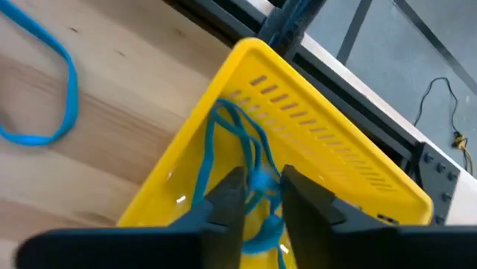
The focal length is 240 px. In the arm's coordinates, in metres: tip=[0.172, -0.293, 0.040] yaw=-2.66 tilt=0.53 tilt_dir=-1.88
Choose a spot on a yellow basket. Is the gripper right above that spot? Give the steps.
Yellow basket: at (318, 143)
Spot straight below the gripper: (231, 164)
Error right in the image: about 0.045 m
Error up in the image: about 0.014 m
Image right, in the arm's axes = (cos(yaw), sin(yaw)) = (cos(-2.66), sin(-2.66)) = (-0.886, -0.463)
Image up, in the arm's axes = (-sin(yaw), cos(yaw)) = (0.463, -0.886)
Move = error right * image right + error up * image up = 0.045 * (-0.886, -0.463) + 0.014 * (0.463, -0.886) = (-0.033, -0.033) m
Goal = tip + move = (0.172, -0.293) + (-0.033, -0.033) = (0.139, -0.326) m
Distance to move = sqrt((-0.033)^2 + (-0.033)^2) = 0.047 m
Lined up (within 0.02 m)? 0.047 >= 0.02, so no
